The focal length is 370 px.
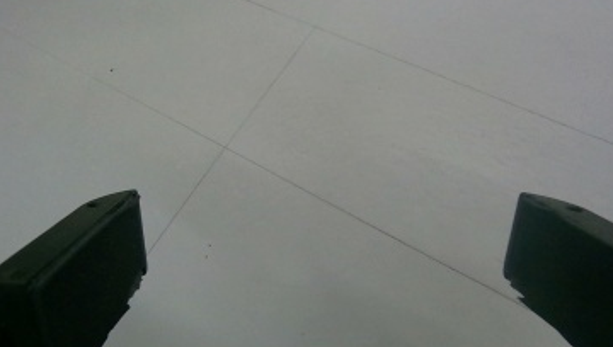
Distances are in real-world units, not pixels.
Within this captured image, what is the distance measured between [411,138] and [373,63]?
0.165ft

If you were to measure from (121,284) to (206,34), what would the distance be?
0.604 ft

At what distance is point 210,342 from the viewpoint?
0.509ft

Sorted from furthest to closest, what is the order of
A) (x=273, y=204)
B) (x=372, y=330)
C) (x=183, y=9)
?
(x=183, y=9) → (x=273, y=204) → (x=372, y=330)

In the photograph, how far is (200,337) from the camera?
156mm

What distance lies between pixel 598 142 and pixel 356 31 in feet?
0.446

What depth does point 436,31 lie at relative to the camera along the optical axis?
8.57 inches

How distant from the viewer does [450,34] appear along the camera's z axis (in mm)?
216

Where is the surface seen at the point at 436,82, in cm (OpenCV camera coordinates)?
(7.0, -4.9, 20.4)

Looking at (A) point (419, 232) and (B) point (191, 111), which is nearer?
(A) point (419, 232)

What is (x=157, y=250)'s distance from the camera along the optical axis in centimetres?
17.2

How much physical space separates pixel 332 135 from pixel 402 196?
0.047 meters

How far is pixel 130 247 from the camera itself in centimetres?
8.1

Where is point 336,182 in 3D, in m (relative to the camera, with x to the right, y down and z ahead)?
(0.014, 0.005, 0.183)

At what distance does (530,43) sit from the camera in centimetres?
21.2

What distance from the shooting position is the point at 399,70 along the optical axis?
8.17 inches

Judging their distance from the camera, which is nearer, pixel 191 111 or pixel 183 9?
pixel 191 111

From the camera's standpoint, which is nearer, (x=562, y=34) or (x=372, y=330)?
(x=372, y=330)

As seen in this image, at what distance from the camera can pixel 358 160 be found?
7.35 inches

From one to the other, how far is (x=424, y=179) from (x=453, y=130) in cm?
3.2

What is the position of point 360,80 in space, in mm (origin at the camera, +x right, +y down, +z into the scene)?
(29, -51, 206)

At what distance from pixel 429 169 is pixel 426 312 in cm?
6.7

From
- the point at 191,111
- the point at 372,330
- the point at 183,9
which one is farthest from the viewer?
the point at 183,9
